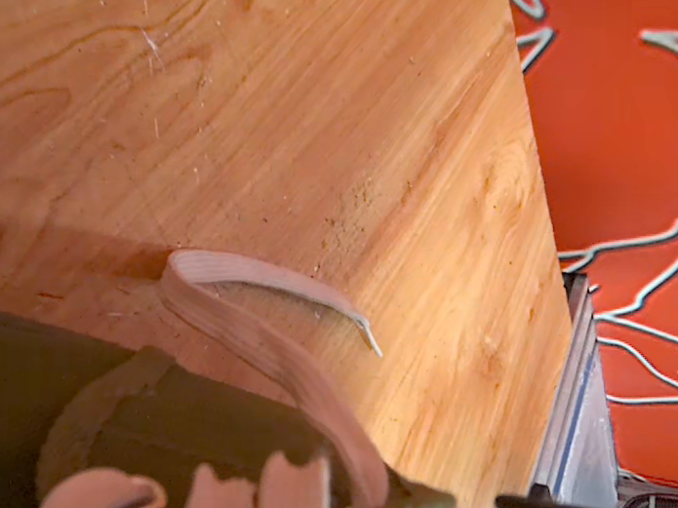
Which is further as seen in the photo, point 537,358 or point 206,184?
point 537,358

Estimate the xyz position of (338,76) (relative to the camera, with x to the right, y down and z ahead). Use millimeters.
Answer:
(-2, -67, 272)

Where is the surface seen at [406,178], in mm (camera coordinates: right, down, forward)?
(31, -34, 327)

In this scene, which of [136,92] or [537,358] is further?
[537,358]

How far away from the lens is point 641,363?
2.263 ft

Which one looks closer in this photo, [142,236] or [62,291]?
[62,291]

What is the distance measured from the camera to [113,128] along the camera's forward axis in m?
0.173

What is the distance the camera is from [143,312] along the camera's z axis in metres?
0.182

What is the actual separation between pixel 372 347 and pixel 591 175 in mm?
379

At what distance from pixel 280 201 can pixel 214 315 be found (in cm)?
5.6

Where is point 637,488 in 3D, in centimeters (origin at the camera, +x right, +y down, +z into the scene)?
(33.7, 25.3, 78.4)

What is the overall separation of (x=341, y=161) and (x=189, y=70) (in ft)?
0.298

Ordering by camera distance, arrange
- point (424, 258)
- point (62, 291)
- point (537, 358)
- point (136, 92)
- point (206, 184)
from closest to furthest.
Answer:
point (62, 291) < point (136, 92) < point (206, 184) < point (424, 258) < point (537, 358)

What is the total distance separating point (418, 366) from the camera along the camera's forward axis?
1.103 ft

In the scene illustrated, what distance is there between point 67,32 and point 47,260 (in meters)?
0.055

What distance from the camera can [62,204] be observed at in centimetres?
15.9

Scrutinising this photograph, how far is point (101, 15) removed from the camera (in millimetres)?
171

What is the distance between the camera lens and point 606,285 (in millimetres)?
657

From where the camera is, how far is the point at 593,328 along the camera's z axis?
684 millimetres

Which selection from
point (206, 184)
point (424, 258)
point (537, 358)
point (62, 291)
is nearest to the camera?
point (62, 291)

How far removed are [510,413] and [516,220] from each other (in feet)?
0.407

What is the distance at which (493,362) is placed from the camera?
431 mm

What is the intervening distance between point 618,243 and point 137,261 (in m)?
0.541
